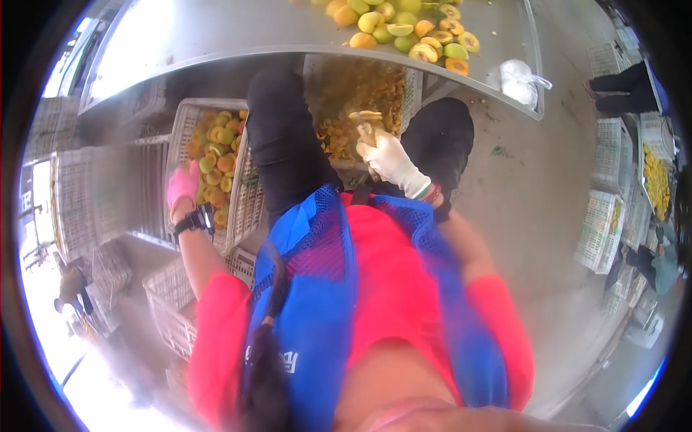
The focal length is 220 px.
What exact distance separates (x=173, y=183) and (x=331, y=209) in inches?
14.12

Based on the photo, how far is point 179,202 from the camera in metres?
0.343

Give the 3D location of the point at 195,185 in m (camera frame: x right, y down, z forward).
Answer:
(-0.345, -0.078, 0.382)

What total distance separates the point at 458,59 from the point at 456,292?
1.635 ft

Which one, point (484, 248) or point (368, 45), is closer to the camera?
point (368, 45)

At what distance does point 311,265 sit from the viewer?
0.824 ft

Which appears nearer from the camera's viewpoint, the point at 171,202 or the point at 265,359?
the point at 265,359

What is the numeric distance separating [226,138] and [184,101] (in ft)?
0.856

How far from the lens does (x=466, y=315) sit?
8.41 inches

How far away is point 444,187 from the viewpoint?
0.478m

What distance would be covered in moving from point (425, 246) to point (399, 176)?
126 mm

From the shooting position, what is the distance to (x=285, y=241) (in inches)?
13.48

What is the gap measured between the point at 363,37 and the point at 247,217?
0.737 meters

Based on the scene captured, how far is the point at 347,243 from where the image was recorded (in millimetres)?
295

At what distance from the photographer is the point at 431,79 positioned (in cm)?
64.5

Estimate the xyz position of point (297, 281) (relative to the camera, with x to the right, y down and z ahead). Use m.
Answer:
(-0.063, 0.066, 0.229)

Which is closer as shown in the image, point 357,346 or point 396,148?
point 357,346

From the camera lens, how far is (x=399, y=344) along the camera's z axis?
0.581 ft

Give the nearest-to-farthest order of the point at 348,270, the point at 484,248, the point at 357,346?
1. the point at 357,346
2. the point at 348,270
3. the point at 484,248

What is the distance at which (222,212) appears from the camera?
0.764m

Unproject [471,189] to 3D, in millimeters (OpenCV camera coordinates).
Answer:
(536, -147, 913)

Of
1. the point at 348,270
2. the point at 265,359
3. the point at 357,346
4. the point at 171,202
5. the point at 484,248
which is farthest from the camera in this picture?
the point at 484,248

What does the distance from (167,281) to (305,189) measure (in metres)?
0.670
